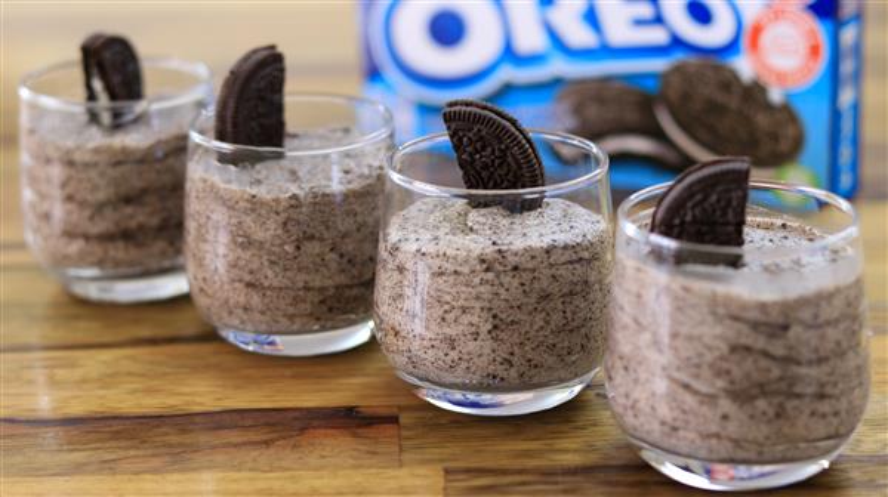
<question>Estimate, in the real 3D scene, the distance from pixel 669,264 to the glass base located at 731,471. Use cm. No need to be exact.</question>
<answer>Straight line: 6 centimeters.</answer>
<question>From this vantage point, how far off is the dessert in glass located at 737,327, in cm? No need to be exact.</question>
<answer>The dessert in glass located at 737,327 sits about 60 centimeters away.</answer>
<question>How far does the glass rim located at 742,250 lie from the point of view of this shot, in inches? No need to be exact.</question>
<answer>Depth: 24 inches.</answer>
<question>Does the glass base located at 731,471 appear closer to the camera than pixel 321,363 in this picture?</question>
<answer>yes</answer>
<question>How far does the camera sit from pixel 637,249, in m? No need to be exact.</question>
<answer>Somewhere near 0.63 meters.</answer>
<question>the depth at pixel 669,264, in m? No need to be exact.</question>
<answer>Maybe 0.61 meters.</answer>
